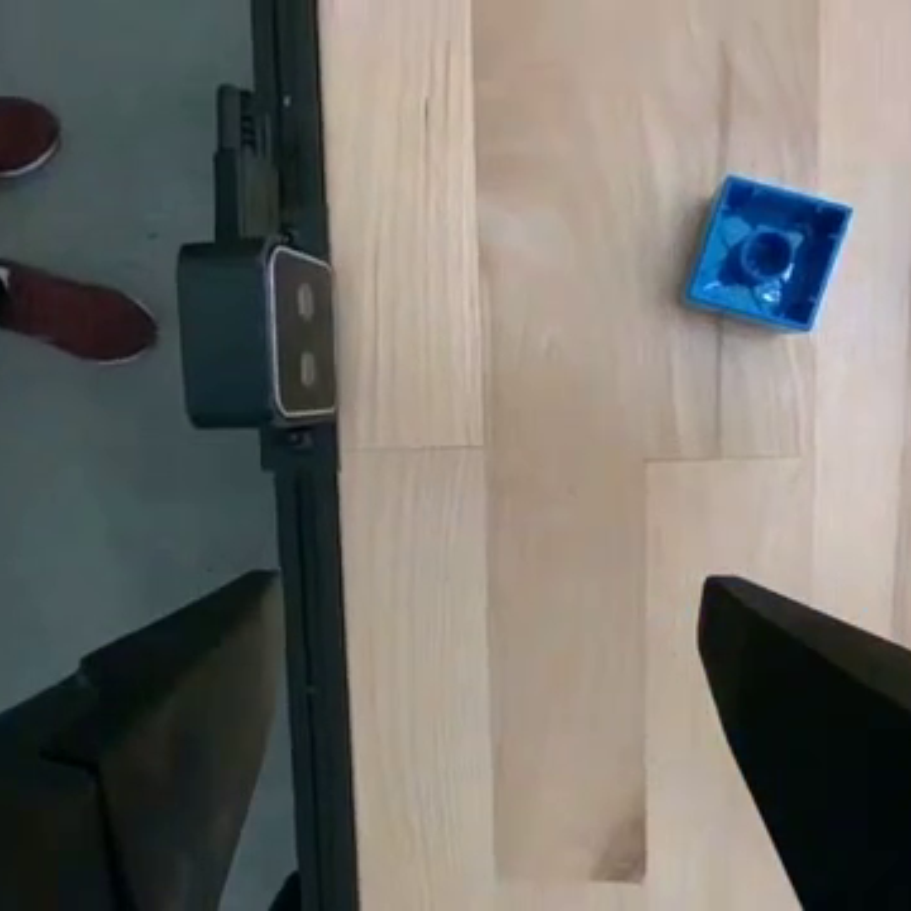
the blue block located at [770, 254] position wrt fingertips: 76 millimeters right / 31 millimeters up / 119 millimeters forward
